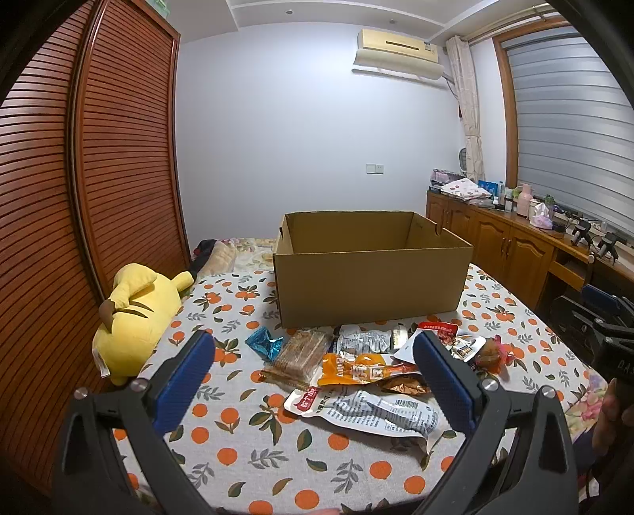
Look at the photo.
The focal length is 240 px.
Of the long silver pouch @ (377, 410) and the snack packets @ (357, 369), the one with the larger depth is the snack packets.
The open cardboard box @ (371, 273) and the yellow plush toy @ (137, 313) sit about 53.6 centimeters from each other.
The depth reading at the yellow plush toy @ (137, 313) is 46.6 centimeters.
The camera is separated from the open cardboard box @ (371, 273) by 32.9 centimeters.
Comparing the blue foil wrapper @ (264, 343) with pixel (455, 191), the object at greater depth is pixel (455, 191).
